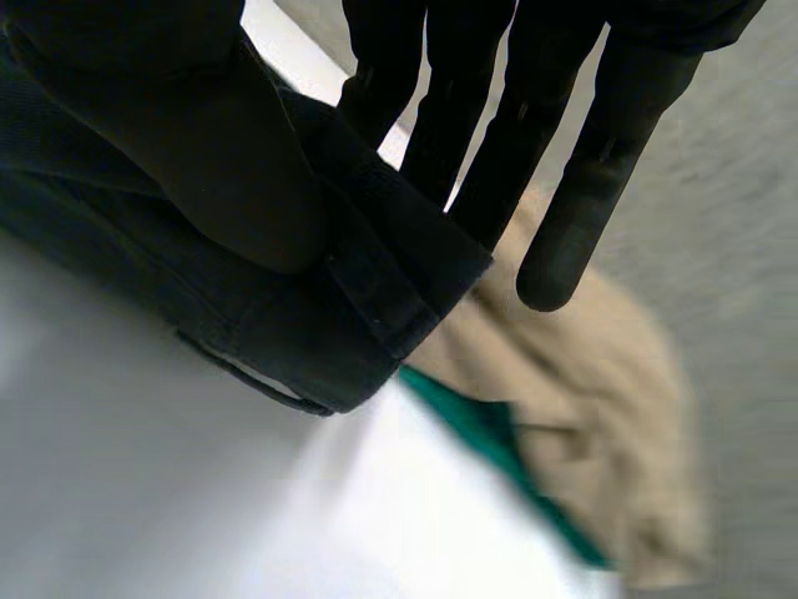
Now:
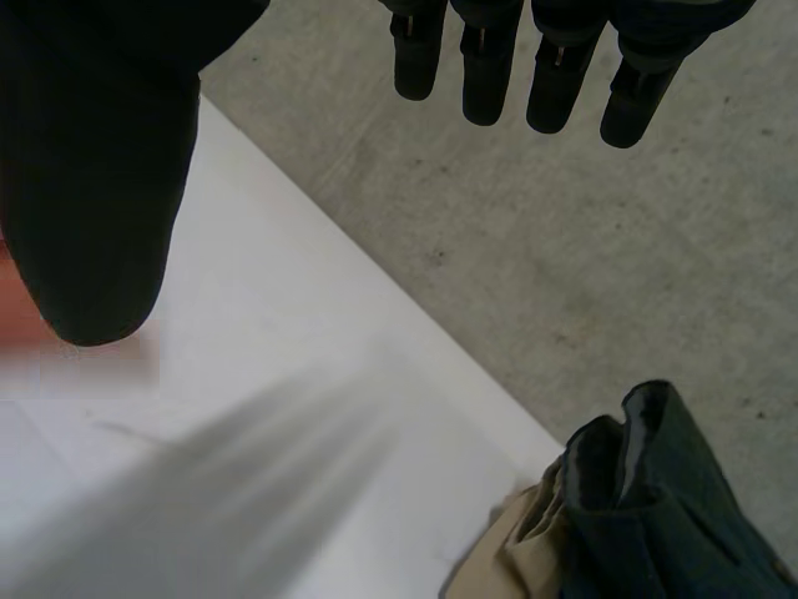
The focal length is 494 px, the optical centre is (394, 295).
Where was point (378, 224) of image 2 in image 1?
out of view
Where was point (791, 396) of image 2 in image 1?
[721, 156]
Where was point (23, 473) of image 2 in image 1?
out of view
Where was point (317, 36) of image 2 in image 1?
out of view
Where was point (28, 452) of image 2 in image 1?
out of view
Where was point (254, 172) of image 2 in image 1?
out of view
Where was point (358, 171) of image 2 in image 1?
out of view
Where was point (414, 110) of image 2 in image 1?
out of view
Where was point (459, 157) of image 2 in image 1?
out of view
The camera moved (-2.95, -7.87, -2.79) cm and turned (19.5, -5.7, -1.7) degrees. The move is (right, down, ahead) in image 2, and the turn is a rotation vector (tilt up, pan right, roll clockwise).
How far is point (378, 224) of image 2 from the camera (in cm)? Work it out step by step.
Match in image 1: out of view, so can't triangulate
Estimated depth ≈ 72.8 cm
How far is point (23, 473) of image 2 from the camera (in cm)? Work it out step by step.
Match in image 1: out of view, so can't triangulate
Estimated depth ≈ 19.7 cm
